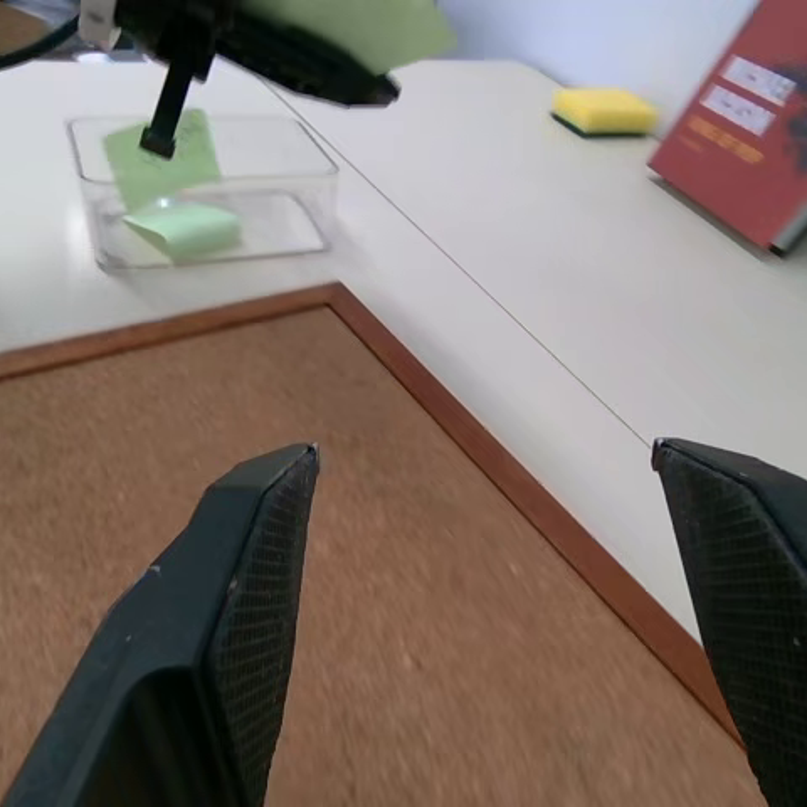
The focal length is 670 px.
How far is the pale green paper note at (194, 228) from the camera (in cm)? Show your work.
Actual size ≈ 5.5 cm
Endpoints: (144, 239), (238, 220)
Apparent size = √((238 - 144)² + (239 - 220)²) = 96 px
Distance from the camera = focal length · actual size / apparent size = 670 · 5.5 / 96 = 38.4 cm
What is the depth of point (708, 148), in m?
0.580
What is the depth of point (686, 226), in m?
0.565
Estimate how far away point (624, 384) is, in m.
0.374
